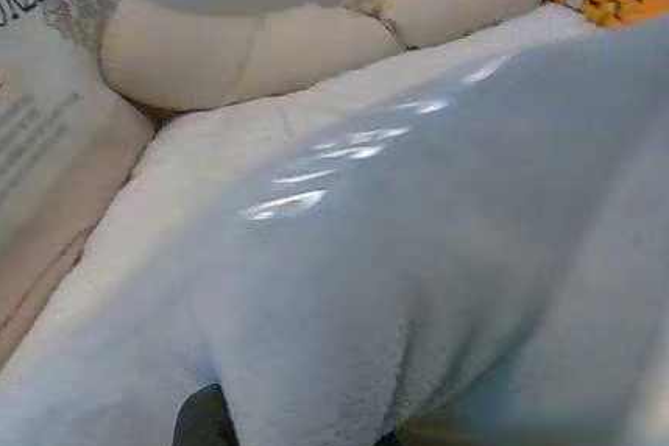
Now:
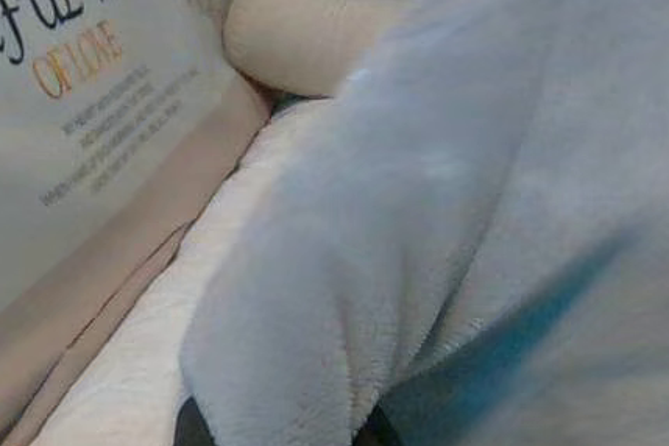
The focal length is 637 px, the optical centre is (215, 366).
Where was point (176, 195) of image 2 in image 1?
[75, 205]
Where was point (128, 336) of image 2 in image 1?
[44, 325]
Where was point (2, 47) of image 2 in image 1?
out of view
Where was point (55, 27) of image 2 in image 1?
out of view
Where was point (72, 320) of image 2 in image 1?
out of view
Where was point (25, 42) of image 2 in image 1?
out of view
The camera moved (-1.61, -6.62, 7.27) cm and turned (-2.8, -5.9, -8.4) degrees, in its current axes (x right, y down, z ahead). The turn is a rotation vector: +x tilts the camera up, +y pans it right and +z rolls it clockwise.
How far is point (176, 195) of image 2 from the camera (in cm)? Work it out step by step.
In image 1: (75, 205)
Lens distortion: small
With the camera's turn undone = (75, 205) rotated by (2.8, 5.9, 8.4) degrees = (168, 160)
Shift in y = 160 - 195 = -35 px
Pixels from centre = 160 - 366 = -206 px
Depth = (focal length · move down - pixels from centre · move ahead) / shift = (637 · (-6.62) - (-206) · 7.27) / (-35) = (-4216.94 - (-1497.62)) / (-35) = -2719.32 / (-35) = 77.7 cm
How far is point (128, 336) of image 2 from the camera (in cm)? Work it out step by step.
In image 1: (44, 325)
Lens distortion: small
With the camera's turn undone = (44, 325) rotated by (2.8, 5.9, 8.4) degrees = (122, 275)
Shift in y = 275 - 336 = -61 px
Pixels from centre = 275 - 366 = -91 px
Depth = (focal length · move down - pixels from centre · move ahead) / shift = (637 · (-6.62) - (-91) · 7.27) / (-61) = (-4216.94 - (-661.57)) / (-61) = -3555.37 / (-61) = 58.3 cm
